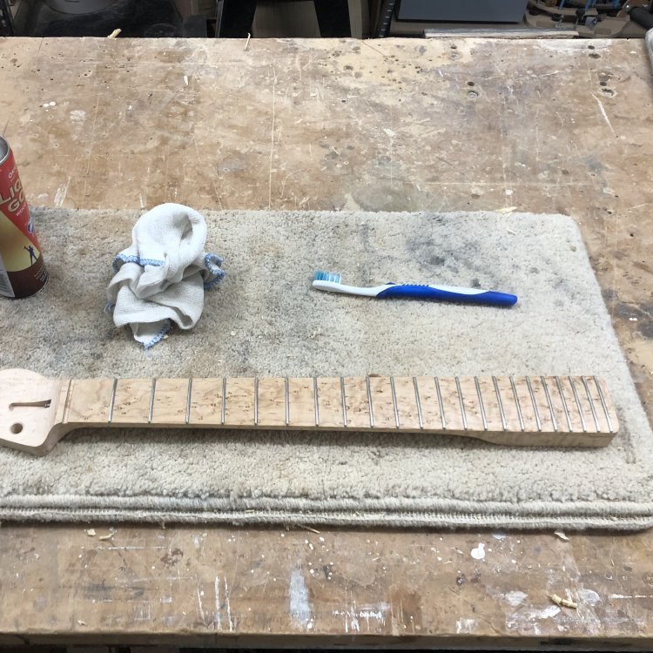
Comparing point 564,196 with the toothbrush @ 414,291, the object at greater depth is point 564,196.
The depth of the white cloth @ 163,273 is 75 cm.
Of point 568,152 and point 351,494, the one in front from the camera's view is point 351,494.
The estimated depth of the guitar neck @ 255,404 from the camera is 70 cm.
